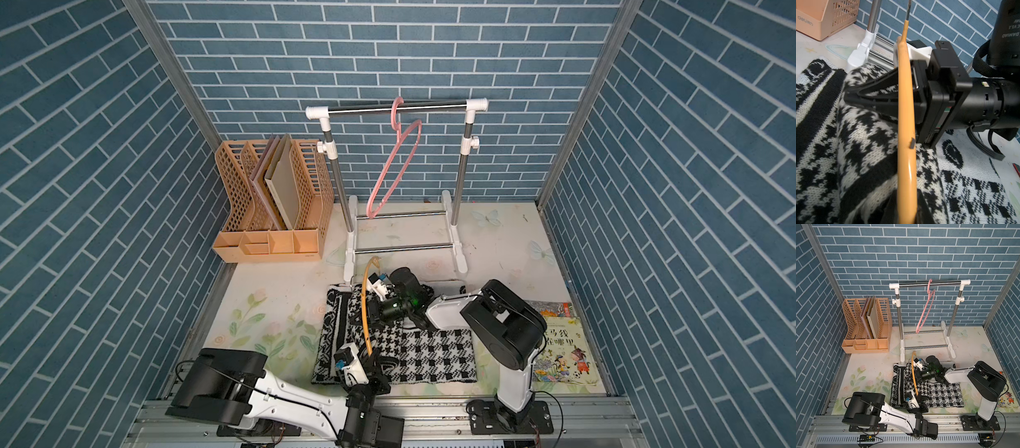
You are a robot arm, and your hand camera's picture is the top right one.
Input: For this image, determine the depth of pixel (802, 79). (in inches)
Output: 8.1 inches
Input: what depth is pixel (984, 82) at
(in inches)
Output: 5.1 inches
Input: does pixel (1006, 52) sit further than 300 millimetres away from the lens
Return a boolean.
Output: false
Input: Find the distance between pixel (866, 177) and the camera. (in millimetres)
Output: 90 millimetres
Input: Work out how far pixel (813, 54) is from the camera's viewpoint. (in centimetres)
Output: 26.6 centimetres
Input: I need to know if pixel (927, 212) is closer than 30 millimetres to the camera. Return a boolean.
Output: false
